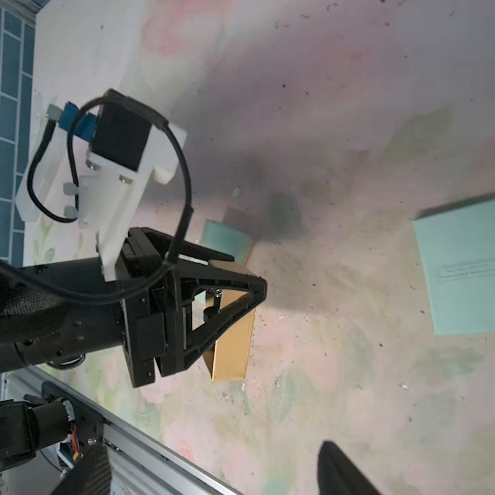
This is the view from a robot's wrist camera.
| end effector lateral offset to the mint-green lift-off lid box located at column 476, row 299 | Right by 7.1 in |
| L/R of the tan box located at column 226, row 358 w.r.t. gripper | Right |
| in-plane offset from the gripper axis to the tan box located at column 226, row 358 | Right by 0.6 in, then down by 2.4 in |
